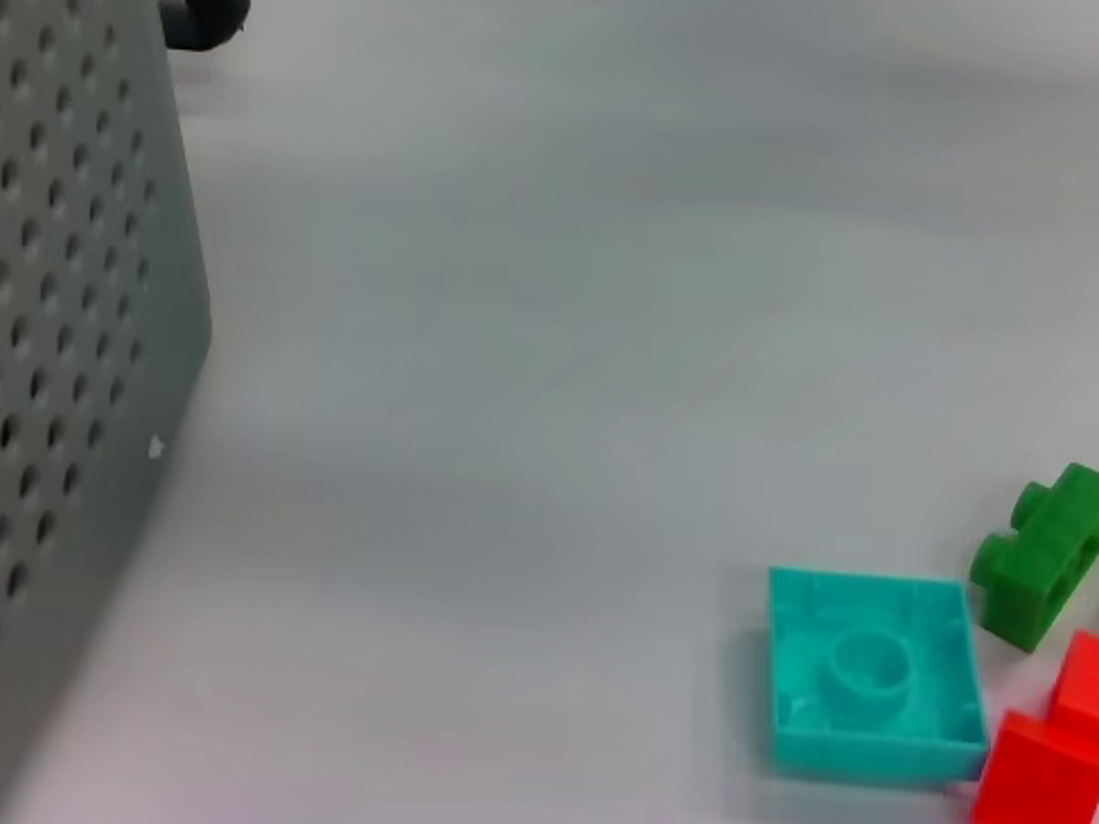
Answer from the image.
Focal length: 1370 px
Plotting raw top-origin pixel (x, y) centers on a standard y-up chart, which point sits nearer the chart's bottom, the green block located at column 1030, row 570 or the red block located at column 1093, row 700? the green block
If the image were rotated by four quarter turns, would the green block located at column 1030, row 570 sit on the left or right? right
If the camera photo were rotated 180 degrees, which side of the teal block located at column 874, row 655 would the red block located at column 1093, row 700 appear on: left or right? left
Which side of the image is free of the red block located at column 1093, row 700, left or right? left
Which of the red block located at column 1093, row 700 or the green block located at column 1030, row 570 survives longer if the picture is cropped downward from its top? the red block
